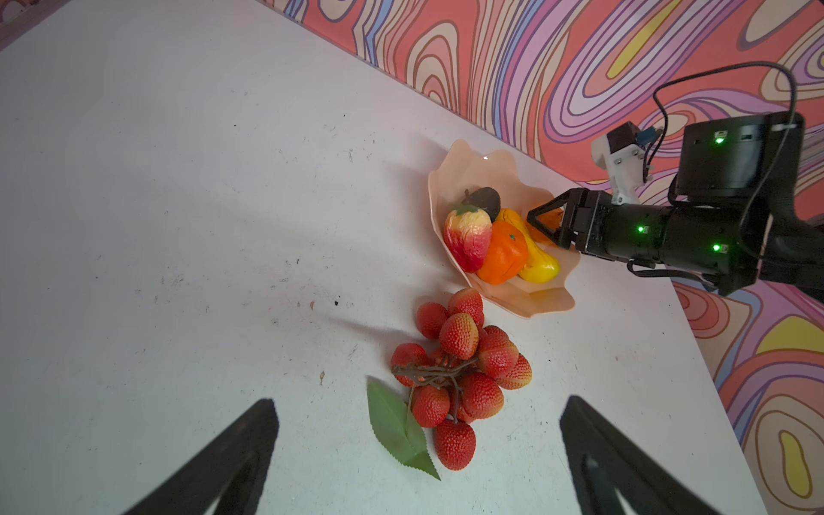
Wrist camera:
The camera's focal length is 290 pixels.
Switching sharp focus from the red-yellow tapered fruit @ 453,435 to the long yellow fruit @ 542,269, should the focus distance move farther or nearer?
=> Farther.
Printing this photo line by line beginning at the top, would the long yellow fruit @ 542,269 start printing later than the red-yellow tapered fruit @ 453,435?
=> No.
If the long yellow fruit @ 542,269 is ranked as less distant from the camera than the red-yellow tapered fruit @ 453,435, is that ranking correct or wrong?
=> Wrong.
